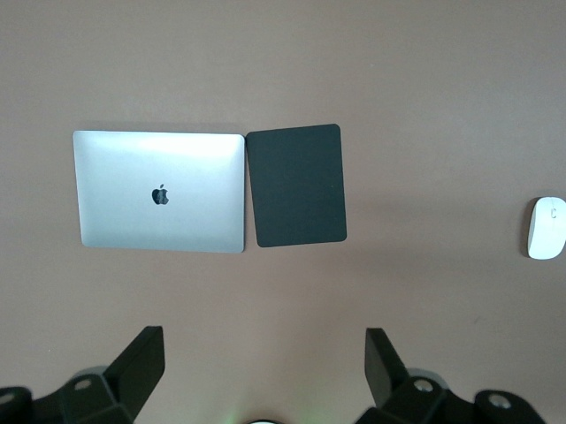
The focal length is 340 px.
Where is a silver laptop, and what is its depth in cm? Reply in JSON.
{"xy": [156, 190], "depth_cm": 61.0}
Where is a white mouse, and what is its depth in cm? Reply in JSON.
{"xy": [546, 231], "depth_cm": 59.4}
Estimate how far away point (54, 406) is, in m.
0.100
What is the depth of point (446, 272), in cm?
63.2
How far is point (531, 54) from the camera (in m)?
0.561
